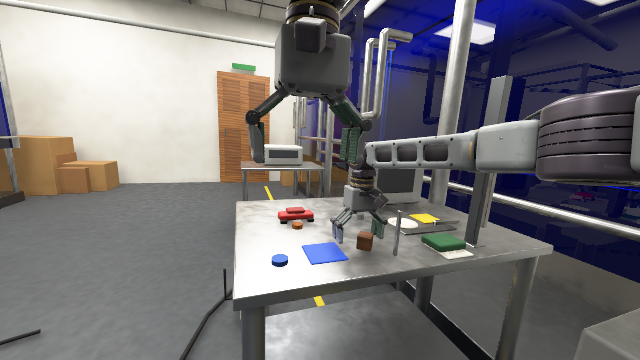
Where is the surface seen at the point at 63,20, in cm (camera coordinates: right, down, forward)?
(-409.0, -254.3, 376.8)

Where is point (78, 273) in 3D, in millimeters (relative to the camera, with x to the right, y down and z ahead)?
(-1772, 686, 1734)

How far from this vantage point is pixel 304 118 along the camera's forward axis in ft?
11.460

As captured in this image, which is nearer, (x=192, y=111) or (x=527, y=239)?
(x=527, y=239)

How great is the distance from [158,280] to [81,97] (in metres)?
4.276

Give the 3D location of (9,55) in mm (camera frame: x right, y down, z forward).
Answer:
(-4803, -1926, 3655)

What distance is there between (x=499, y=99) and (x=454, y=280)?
1.243 metres

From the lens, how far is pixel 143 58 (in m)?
4.181

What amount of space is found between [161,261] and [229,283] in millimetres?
694

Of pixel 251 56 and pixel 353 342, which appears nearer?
pixel 353 342

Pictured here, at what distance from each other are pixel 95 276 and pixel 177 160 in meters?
3.359

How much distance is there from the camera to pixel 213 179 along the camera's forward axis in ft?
16.200

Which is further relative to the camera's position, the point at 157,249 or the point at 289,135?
the point at 289,135

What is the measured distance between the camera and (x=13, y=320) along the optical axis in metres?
1.302

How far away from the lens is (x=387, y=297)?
132.2cm

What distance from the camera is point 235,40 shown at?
9.689 ft

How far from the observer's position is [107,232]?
7.908 feet

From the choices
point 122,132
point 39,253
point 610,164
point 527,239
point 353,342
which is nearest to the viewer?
point 610,164

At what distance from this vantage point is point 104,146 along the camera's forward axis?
13.943ft

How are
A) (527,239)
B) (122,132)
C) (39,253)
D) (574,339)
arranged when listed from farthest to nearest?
(122,132) → (39,253) → (574,339) → (527,239)

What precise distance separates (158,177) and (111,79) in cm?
183.0

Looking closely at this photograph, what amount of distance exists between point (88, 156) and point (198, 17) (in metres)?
3.182

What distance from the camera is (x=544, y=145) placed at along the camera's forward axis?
30.1cm
